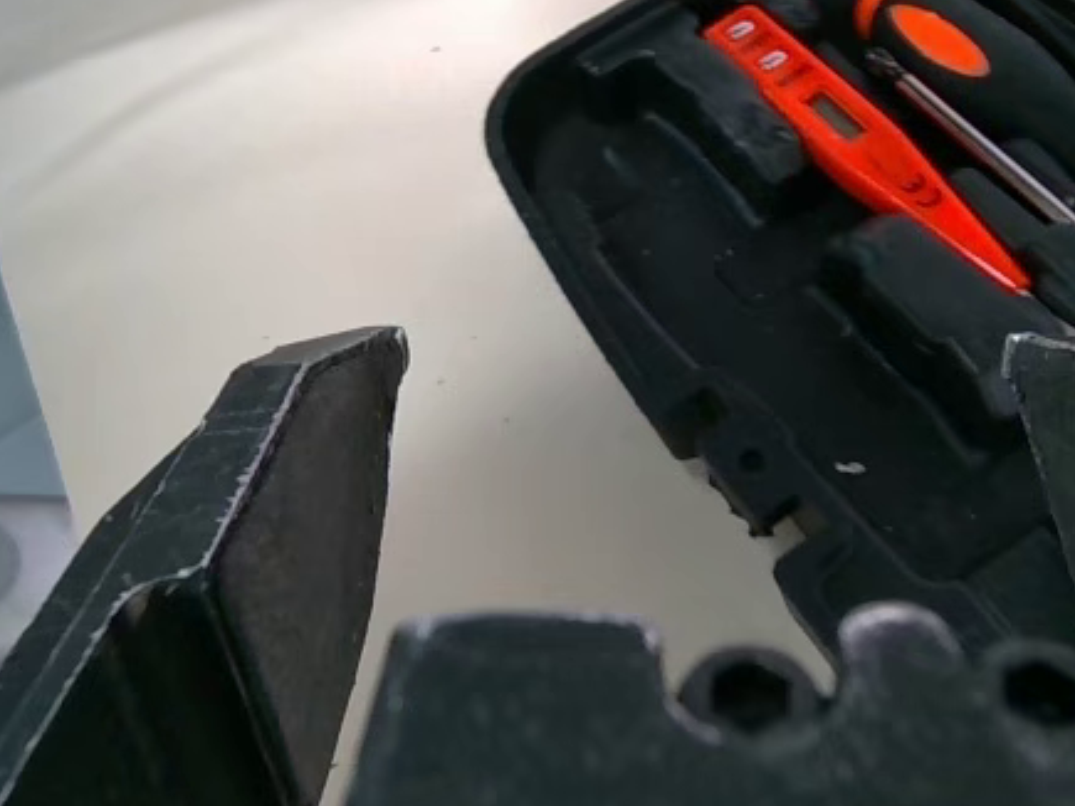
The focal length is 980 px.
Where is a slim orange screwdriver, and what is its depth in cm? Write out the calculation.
Position in the image: (856, 137)
Edge pixels: (837, 185), (895, 127)
Span in pixels = √((895 - 837)² + (185 - 127)²) = 82 px
Physical span ≈ 1.9 cm
Depth = focal length × physical span / span in pixels = 980 × 1.9 / 82 = 22.7 cm
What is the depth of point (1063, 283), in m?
0.193
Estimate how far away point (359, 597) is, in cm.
8.4
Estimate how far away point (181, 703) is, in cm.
6.1
